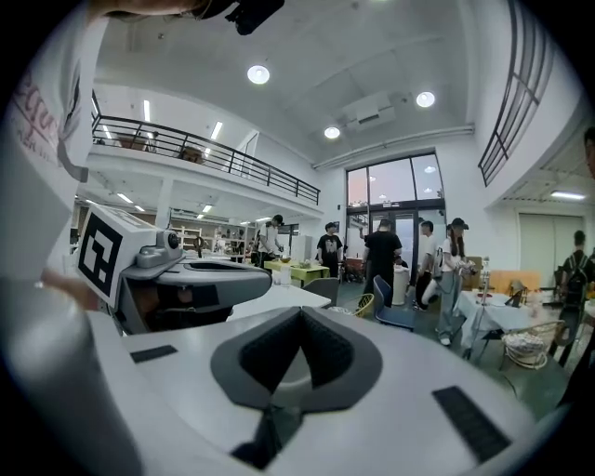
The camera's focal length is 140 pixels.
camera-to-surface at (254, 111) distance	3.76 metres
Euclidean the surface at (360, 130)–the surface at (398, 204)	2.93 metres
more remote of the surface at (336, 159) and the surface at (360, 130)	the surface at (336, 159)
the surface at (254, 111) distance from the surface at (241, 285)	5.98 metres
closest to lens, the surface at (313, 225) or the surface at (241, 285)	the surface at (241, 285)
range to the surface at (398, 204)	4.17 metres
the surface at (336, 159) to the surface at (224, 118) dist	4.62 metres
